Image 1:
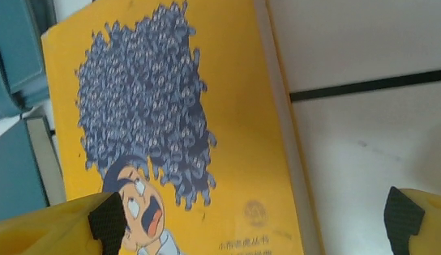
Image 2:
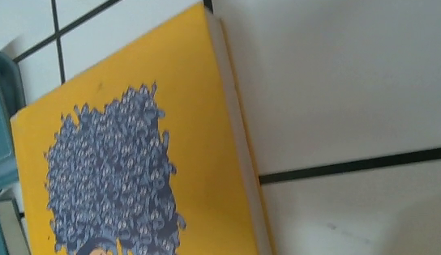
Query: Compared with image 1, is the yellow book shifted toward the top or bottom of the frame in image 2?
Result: Bottom.
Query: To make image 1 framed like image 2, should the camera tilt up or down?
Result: Up.
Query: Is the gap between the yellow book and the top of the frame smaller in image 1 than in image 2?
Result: Yes.
